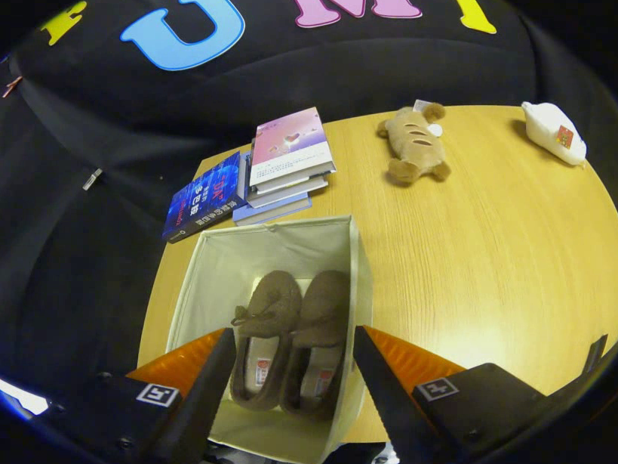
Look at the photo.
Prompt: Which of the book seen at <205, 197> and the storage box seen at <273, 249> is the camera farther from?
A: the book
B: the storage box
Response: A: the book

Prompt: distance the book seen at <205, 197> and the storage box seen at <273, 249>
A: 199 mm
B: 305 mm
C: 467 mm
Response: B: 305 mm

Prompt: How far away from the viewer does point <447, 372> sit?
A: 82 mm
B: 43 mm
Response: A: 82 mm

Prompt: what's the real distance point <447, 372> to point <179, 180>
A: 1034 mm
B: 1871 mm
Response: A: 1034 mm

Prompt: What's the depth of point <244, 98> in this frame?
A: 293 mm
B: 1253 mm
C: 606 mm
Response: C: 606 mm

